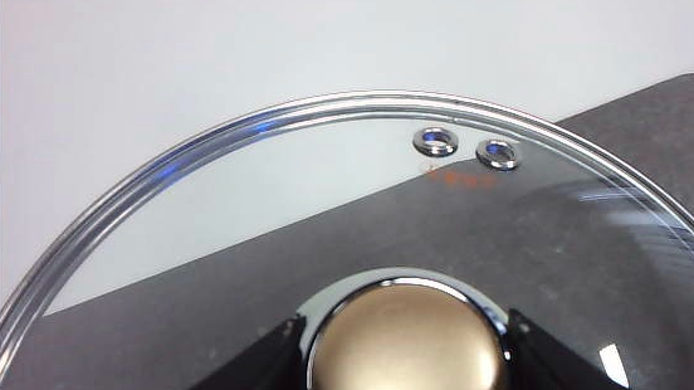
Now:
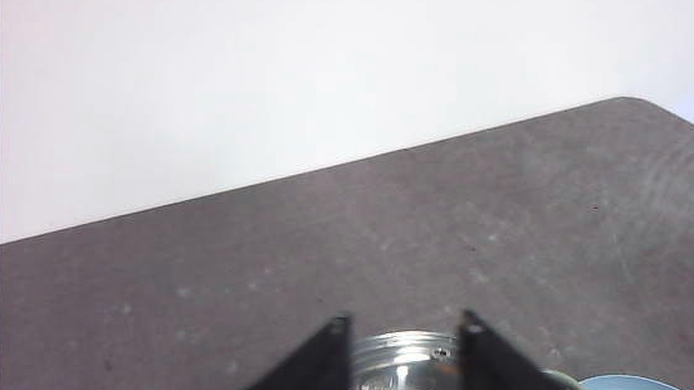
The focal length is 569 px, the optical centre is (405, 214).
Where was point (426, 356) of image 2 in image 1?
out of view
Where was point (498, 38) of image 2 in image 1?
[547, 36]
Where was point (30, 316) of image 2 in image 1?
[130, 368]
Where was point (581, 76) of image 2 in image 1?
[640, 59]
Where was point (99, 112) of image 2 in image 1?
hidden
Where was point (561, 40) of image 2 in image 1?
[614, 28]
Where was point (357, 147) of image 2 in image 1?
[414, 165]
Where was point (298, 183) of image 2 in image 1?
[360, 208]
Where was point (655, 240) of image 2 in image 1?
out of view
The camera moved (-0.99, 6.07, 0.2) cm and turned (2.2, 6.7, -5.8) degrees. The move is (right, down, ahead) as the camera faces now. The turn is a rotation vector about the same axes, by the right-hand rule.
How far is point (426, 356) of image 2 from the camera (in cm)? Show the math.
In image 1: out of view, so can't triangulate
Estimated depth: about 45.9 cm
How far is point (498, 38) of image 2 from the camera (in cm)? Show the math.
In image 1: (547, 36)
Lens distortion: small
With the camera's turn undone = (547, 36) rotated by (-2.2, -6.7, 5.8) degrees = (492, 75)
Disparity in y = 75 - 38 = 37 px
Pixels from centre = 75 - 214 = -139 px
Depth = (focal length * move down - pixels from centre * move ahead) / disparity = (569 * 6.07 - (-139) * 0.2) / 37 = (3453.83 - (-27.8)) / 37 = 3481.63 / 37 = 94.1 cm
